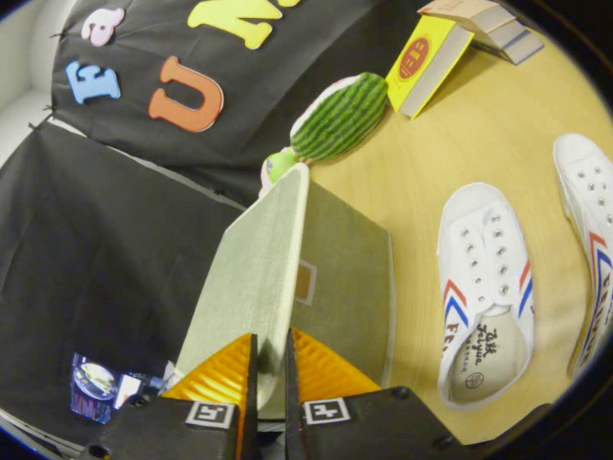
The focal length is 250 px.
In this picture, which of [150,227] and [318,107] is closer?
[318,107]

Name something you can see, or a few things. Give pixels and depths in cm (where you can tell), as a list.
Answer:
- watermelon-patterned toy [341,118]: 48.9 cm
- pale wooden table [485,142]

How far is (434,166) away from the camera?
34.1 cm

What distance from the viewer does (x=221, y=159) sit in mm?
1029

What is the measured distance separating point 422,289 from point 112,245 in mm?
1184

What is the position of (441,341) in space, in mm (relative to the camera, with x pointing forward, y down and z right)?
(212, 127, 144)

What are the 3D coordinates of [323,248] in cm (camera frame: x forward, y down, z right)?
(22.8, 1.9, 1.5)

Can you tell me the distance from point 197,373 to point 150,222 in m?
1.13

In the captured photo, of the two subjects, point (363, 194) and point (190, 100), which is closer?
point (363, 194)

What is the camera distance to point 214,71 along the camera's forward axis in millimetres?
675

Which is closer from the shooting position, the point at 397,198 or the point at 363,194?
the point at 397,198

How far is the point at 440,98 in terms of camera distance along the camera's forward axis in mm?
373

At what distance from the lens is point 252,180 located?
110.4 centimetres

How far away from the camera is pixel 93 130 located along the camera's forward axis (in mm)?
938

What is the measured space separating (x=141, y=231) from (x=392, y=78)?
1.15 m

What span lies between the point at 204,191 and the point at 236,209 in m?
0.20

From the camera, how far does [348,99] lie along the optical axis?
0.46 meters

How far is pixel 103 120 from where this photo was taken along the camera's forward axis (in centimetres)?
88.3
